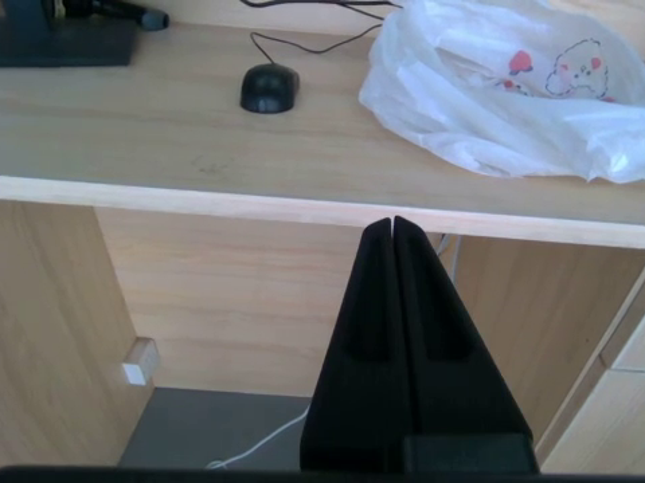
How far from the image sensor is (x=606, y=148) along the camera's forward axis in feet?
0.789

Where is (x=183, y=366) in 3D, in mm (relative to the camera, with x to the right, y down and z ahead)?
(-373, 339, 1209)

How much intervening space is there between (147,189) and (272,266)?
659 millimetres

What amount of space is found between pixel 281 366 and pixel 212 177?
928 mm

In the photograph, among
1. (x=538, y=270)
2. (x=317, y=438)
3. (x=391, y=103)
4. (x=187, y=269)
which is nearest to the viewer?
(x=317, y=438)

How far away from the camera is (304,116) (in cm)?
41.7

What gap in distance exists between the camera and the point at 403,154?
1.154ft

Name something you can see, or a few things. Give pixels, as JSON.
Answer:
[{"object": "bag", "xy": [538, 87]}]

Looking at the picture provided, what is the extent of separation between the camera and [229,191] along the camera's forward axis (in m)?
0.298

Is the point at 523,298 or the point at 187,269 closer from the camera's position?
the point at 523,298

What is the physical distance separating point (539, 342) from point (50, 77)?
1.983 feet

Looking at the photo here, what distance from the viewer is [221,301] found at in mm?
1039

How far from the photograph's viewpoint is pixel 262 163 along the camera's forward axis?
33.4cm

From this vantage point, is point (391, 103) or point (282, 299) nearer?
point (391, 103)

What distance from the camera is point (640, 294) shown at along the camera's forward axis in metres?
0.325

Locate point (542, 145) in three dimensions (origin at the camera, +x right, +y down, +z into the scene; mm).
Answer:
(148, -65, 284)

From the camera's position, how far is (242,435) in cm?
115.1

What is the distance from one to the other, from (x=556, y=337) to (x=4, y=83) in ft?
2.023
